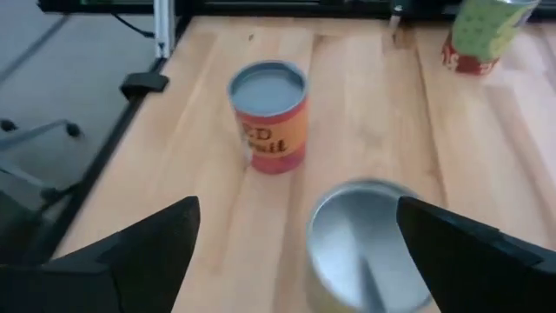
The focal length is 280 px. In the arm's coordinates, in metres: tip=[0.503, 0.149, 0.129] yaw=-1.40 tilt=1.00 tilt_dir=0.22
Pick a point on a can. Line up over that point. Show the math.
Can: pixel (267, 87)
Where the gripper would land: (303, 286)
Error right in the picture ≈ -0.022 m
Error up in the picture ≈ 0.132 m
Picture right, in the arm's axes = (cos(yaw), sin(yaw)) = (cos(-1.40), sin(-1.40)) = (0.170, -0.985)
Picture up, in the arm's axes = (-sin(yaw), cos(yaw)) = (0.985, 0.170)
Move = error right × picture right + error up × picture up = -0.022 × (0.170, -0.985) + 0.132 × (0.985, 0.170) = (0.126, 0.044) m
New position = tip + move = (0.503, 0.149) + (0.126, 0.044) = (0.629, 0.193) m
Length of the move = √(0.126² + 0.044²) = 0.133 m
Already lined up (within 0.02 m)? 0.133 ≥ 0.02, so no
